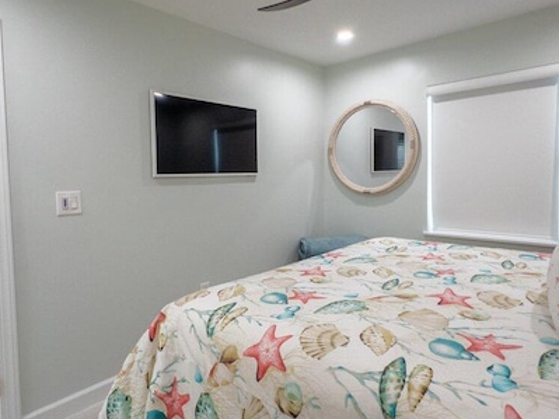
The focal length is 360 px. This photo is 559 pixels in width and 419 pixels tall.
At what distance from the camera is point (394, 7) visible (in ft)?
7.57

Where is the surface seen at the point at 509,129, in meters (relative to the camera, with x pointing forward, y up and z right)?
(2.69, 0.59, 1.68)

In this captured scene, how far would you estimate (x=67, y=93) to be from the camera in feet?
6.19

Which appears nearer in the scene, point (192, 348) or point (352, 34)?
point (192, 348)

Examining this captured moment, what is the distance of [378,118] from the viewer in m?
3.24

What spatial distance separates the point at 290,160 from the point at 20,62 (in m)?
2.15

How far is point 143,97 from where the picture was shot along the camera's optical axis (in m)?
2.21

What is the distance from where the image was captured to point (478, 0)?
7.42 feet

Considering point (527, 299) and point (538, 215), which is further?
point (538, 215)

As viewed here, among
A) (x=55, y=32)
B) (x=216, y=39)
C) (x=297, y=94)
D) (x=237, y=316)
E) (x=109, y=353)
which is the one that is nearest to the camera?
(x=237, y=316)

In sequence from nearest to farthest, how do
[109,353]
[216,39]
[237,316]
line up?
1. [237,316]
2. [109,353]
3. [216,39]

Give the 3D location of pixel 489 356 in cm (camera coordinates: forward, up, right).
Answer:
(96, -37, 53)

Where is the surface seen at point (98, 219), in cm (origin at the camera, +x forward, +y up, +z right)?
(206, -5, -107)

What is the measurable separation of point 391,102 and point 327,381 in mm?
2732

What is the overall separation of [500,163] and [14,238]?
3.18 meters

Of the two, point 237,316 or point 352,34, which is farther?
point 352,34

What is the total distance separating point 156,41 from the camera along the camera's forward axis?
2256 mm

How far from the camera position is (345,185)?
3.50 meters

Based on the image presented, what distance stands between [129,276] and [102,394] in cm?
70

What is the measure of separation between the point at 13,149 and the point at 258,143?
68.6 inches

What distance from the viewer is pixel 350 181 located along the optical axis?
11.3ft

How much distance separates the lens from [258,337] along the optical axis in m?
1.12

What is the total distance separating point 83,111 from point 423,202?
2613 mm
